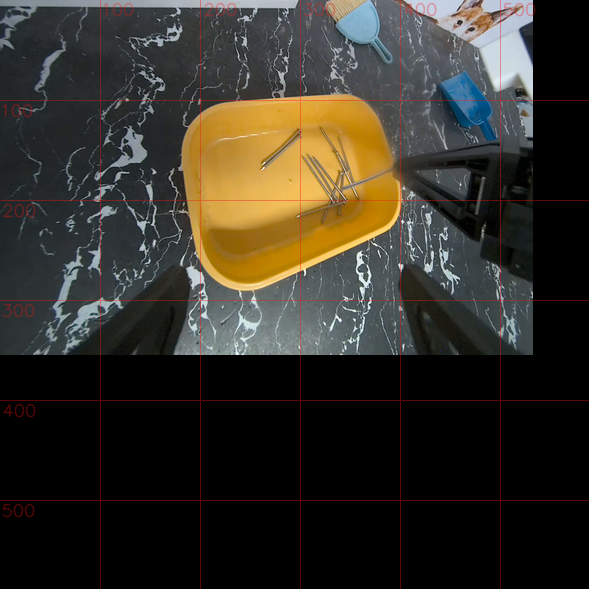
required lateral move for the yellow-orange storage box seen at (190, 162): left
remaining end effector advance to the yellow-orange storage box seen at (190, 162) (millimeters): 109
